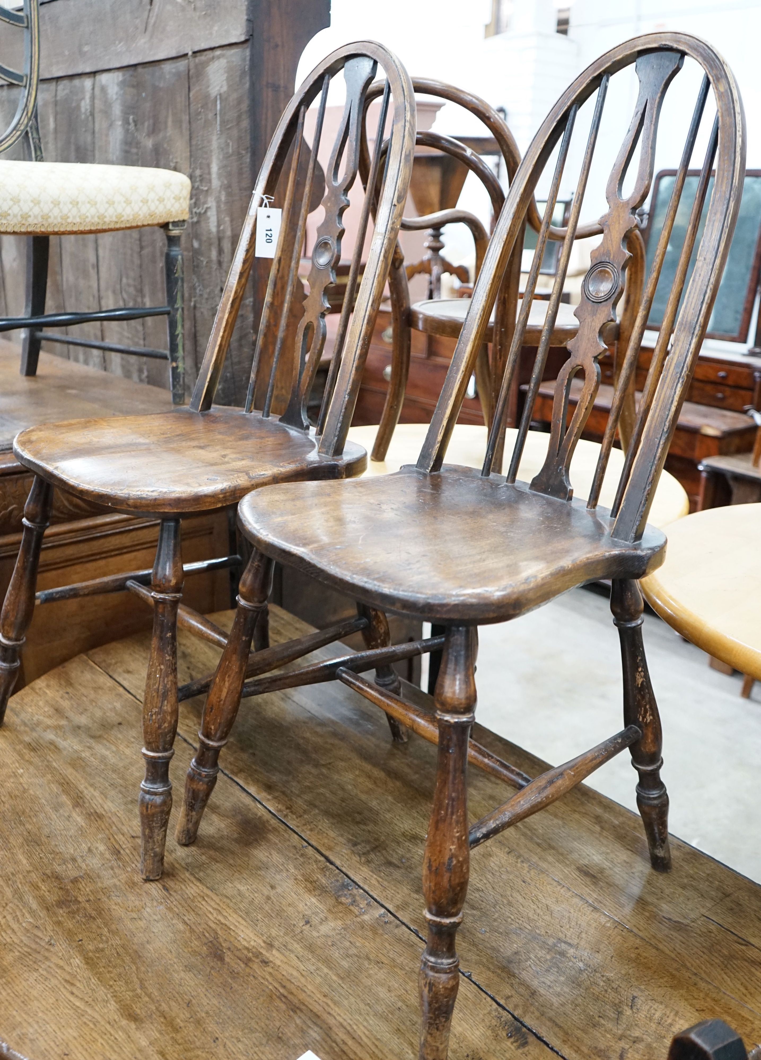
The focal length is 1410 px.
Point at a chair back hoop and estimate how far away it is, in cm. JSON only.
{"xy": [608, 279], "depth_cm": 142.5}
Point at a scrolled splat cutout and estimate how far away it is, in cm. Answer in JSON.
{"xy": [606, 274], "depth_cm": 142.5}
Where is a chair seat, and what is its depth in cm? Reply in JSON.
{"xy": [442, 543], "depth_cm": 128.9}
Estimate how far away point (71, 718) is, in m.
1.781
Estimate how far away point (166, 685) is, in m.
1.458
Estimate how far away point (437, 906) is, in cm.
121.4
